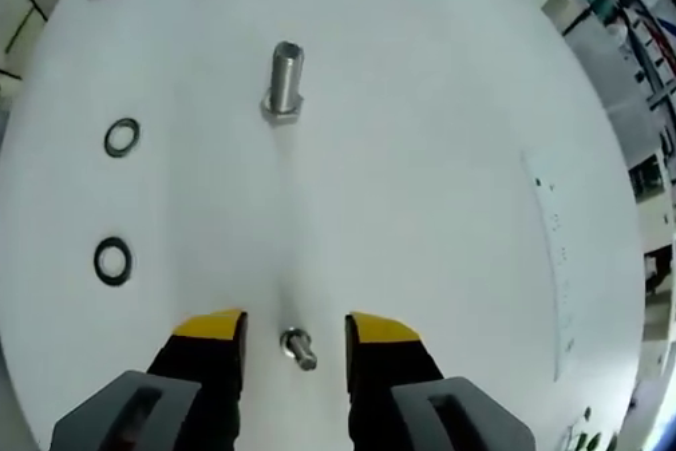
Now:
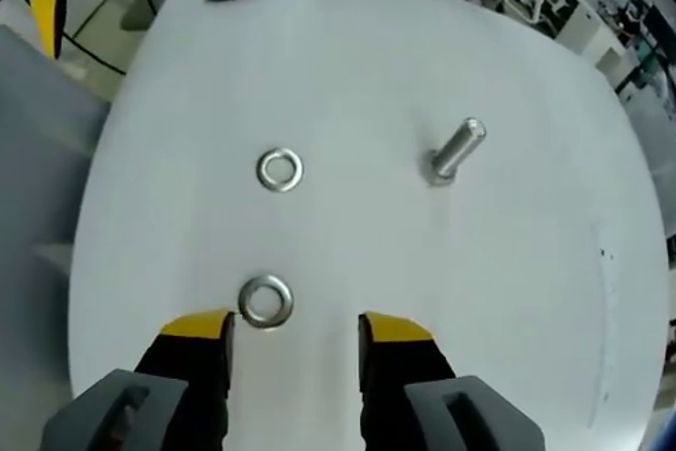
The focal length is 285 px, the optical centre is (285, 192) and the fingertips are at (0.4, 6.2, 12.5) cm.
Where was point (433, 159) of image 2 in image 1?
[270, 97]
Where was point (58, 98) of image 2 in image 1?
out of view
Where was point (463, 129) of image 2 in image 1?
[276, 55]
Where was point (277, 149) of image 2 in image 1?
[123, 119]
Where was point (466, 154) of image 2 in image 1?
[295, 83]
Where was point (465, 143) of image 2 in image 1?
[285, 72]
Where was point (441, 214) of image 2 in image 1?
[285, 153]
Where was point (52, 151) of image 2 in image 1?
out of view
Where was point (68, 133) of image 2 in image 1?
out of view
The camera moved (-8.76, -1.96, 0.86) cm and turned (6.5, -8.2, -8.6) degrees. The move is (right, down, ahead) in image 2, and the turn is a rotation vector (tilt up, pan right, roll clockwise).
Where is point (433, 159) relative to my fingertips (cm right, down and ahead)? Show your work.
Match in image 1: (270, 97)
Lens distortion: too large to triangulate
Estimated depth ≈ 20.0 cm
Right of the camera ≈ 11.5 cm
Down from the camera ≈ -2.5 cm
From the fingertips = (right, down, depth) - fingertips = (11.5, -2.5, 20.0) - (0.4, 6.2, 12.5) = (11.1, -8.7, 7.5) cm
Between the fingers? no
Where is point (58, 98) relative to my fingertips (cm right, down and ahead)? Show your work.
Match in image 1: out of view, so can't triangulate
Estimated depth ≈ 19.0 cm
Right of the camera ≈ -21.0 cm
Down from the camera ≈ -8.7 cm
From the fingertips = (right, down, depth) - fingertips = (-21.0, -8.7, 19.0) - (0.4, 6.2, 12.5) = (-21.4, -14.9, 6.5) cm
Between the fingers? no
